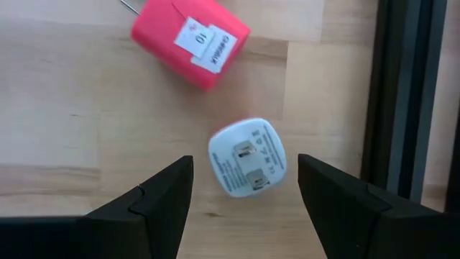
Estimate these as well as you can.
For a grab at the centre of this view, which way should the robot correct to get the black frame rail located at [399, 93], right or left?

right

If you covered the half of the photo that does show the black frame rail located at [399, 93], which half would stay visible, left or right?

left

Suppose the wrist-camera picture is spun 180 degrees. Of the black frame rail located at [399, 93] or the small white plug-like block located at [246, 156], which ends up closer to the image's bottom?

the black frame rail

